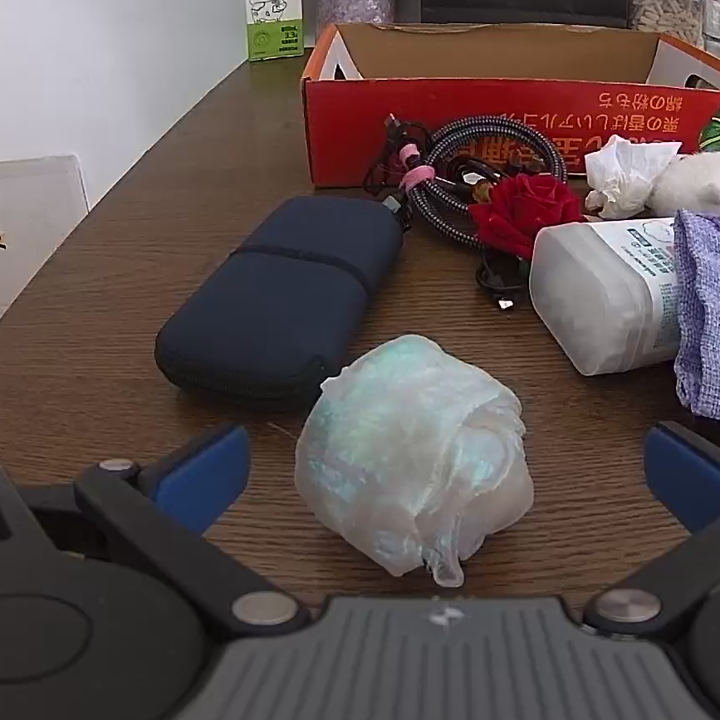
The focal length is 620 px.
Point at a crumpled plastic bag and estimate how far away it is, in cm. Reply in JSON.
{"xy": [414, 458], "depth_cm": 13.9}
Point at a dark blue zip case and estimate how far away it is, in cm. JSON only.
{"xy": [280, 301], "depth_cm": 23.6}
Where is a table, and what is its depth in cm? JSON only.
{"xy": [64, 350], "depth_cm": 24.4}
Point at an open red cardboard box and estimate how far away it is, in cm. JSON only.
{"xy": [541, 119], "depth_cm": 36.9}
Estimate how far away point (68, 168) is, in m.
0.89
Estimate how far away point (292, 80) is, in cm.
63.4
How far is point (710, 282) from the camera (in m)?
0.21
